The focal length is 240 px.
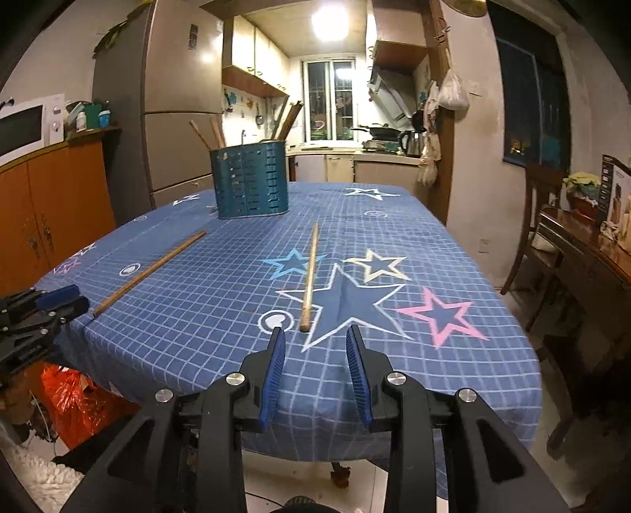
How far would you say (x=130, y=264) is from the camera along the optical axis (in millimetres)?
293

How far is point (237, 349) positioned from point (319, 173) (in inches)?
120.65

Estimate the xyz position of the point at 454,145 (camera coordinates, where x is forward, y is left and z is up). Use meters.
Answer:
(1.071, -0.786, 0.697)

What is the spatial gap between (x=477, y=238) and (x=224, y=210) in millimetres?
1499

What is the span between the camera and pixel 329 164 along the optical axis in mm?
2863

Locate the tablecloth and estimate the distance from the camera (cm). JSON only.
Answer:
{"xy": [453, 245], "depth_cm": 30.1}

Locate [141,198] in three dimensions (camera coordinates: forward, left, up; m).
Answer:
(0.849, 0.771, 0.316)

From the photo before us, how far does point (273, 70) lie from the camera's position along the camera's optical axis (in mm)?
2131

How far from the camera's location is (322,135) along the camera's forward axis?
3.23 m

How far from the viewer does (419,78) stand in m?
1.43

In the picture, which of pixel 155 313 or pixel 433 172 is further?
pixel 433 172

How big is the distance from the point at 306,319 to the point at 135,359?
0.14 meters

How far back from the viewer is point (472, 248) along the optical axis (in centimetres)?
134.0

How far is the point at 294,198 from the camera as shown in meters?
0.58

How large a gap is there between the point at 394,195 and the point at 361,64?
3370mm

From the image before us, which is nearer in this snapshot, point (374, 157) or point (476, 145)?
point (476, 145)

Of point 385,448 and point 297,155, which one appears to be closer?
point 385,448

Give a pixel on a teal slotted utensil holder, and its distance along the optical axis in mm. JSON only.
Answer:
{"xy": [250, 183], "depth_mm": 420}

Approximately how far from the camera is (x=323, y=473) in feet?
1.96
